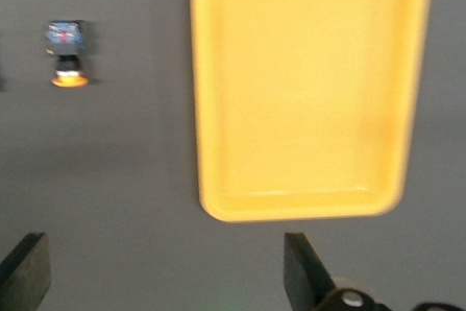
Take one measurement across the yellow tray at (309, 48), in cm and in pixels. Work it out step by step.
Physical size ≈ 27.0 cm
Opposite edges: (195, 95), (416, 85)
Apparent size = √((416 − 195)² + (95 − 85)²) = 221 px
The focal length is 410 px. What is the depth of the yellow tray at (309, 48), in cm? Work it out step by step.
Distance = focal length × physical size ÷ apparent size = 410 × 27.0 ÷ 221 = 50.1 cm
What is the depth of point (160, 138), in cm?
54.7
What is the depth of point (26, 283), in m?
0.13
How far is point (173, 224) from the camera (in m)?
0.59
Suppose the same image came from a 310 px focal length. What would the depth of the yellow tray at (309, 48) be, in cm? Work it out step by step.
Distance = focal length × physical size ÷ apparent size = 310 × 27.0 ÷ 221 = 37.9 cm
